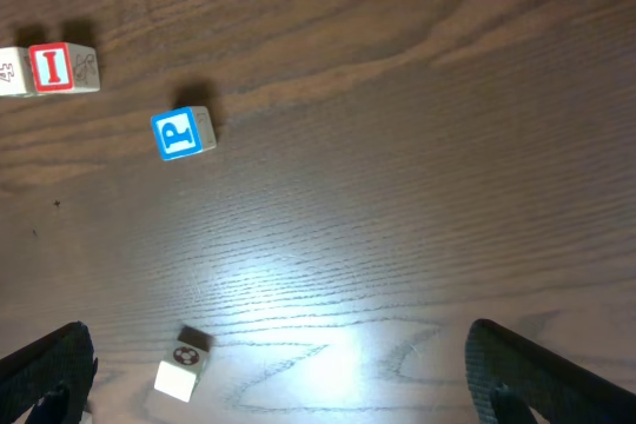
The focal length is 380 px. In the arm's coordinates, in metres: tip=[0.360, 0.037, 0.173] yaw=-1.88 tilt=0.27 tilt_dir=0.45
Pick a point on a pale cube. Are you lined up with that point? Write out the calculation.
Pale cube: at (63, 60)
Where the gripper would land: (322, 199)
Error right in the picture ≈ -0.171 m
Error up in the picture ≈ 0.092 m
Picture right, in the arm's axes = (cos(yaw), sin(yaw)) = (cos(-1.88), sin(-1.88)) = (-0.304, -0.953)
Picture up, in the arm's axes = (-sin(yaw), cos(yaw)) = (0.953, -0.304)
Move = error right × picture right + error up × picture up = -0.171 × (-0.304, -0.953) + 0.092 × (0.953, -0.304) = (0.140, 0.135) m
Target = tip + move = (0.360, 0.037) + (0.140, 0.135) = (0.500, 0.172) m
Length of the move = √(0.140² + 0.135²) = 0.194 m
Lined up (within 0.02 m)? 0.194 ≥ 0.02, so no
